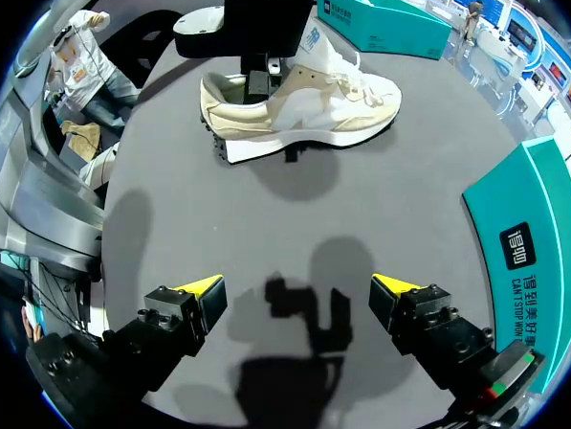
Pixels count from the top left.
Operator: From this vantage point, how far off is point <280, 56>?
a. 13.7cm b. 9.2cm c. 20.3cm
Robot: a
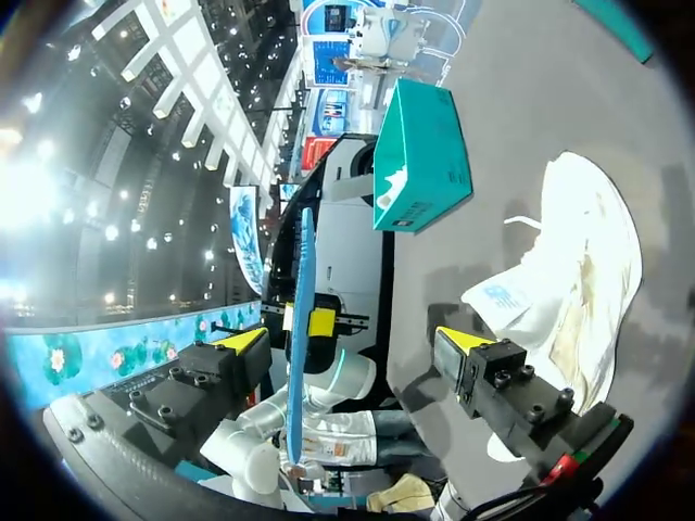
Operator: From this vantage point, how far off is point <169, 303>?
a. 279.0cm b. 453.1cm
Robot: b
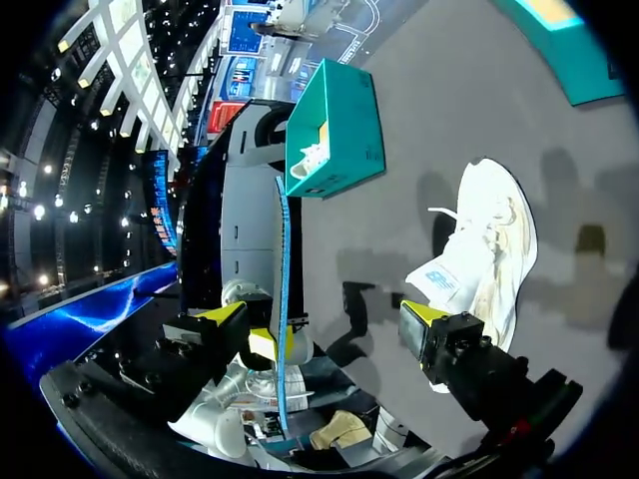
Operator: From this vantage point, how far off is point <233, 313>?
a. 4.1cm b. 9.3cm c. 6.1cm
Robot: b
